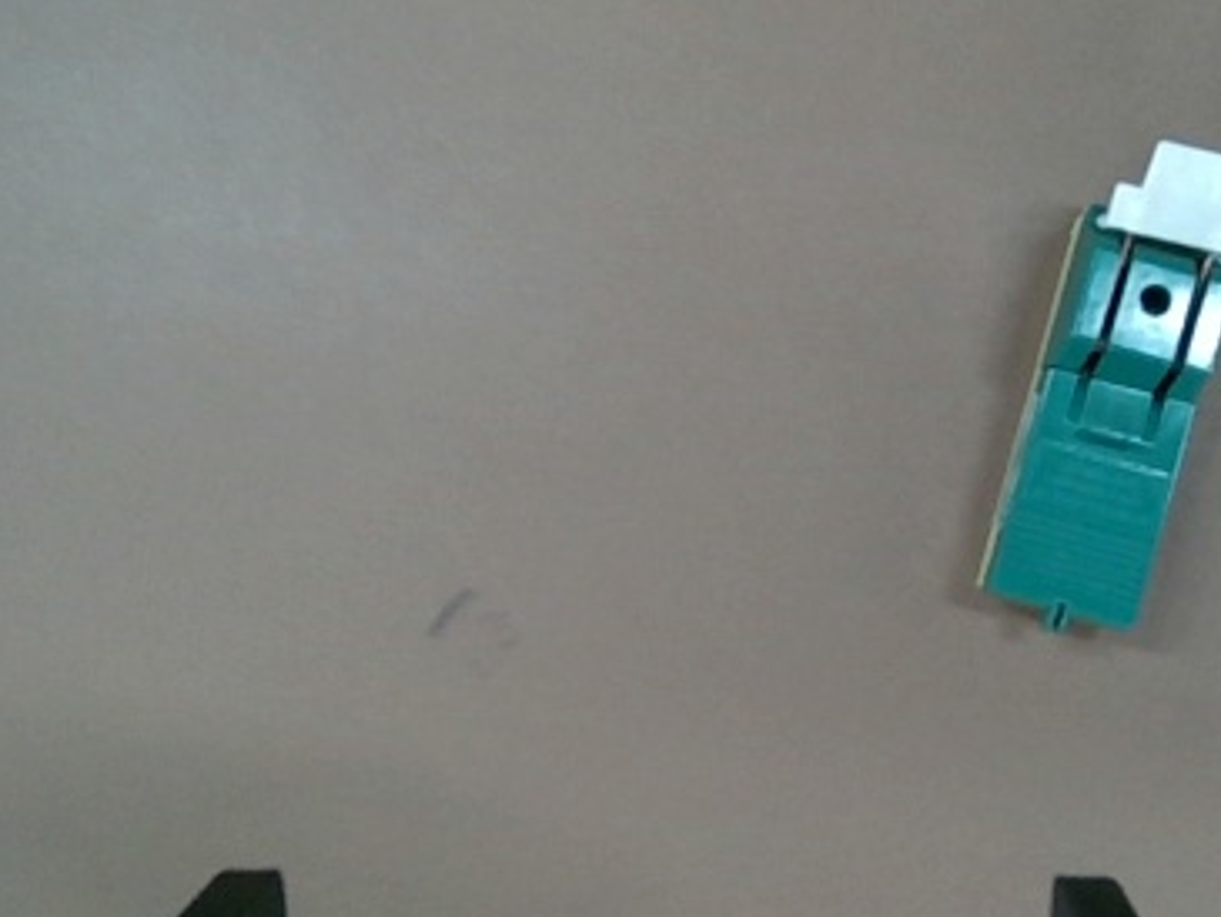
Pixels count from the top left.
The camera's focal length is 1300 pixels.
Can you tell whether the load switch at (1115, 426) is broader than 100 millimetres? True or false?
False.

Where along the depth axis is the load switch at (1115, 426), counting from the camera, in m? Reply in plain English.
The load switch at (1115, 426) has a depth from the camera of 0.369 metres.

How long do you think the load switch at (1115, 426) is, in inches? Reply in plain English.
Tip to tip, the load switch at (1115, 426) measures about 5.5 inches.

